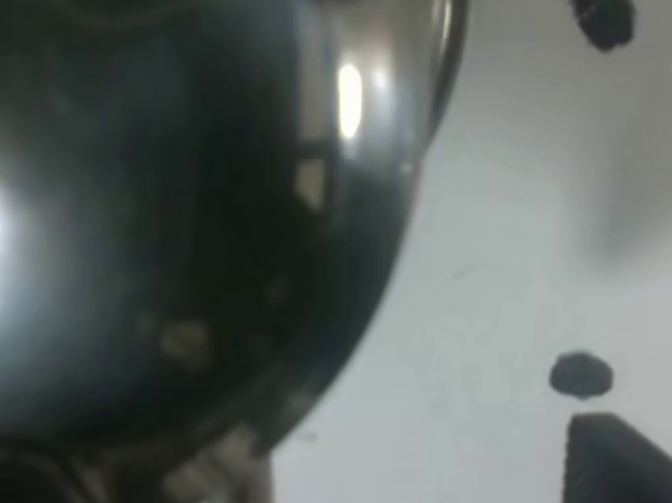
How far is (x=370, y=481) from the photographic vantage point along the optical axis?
0.173 meters

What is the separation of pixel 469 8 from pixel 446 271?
4.4 centimetres

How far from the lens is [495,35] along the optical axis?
14.5cm

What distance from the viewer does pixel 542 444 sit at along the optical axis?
17.0cm

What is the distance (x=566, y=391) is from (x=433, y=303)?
0.029m

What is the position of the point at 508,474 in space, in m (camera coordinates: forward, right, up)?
(0.173, 0.032, -0.041)

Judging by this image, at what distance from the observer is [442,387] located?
0.166m

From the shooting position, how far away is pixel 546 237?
0.512 ft

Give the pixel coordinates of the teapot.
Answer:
(111, 171)

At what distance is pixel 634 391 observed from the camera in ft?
0.545

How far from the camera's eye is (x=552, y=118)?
0.149 metres

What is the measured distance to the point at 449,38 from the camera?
14.4 centimetres

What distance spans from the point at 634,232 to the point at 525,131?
26mm

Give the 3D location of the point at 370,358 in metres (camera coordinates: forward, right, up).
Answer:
(0.164, 0.006, -0.019)

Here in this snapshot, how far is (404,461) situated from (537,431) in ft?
0.081
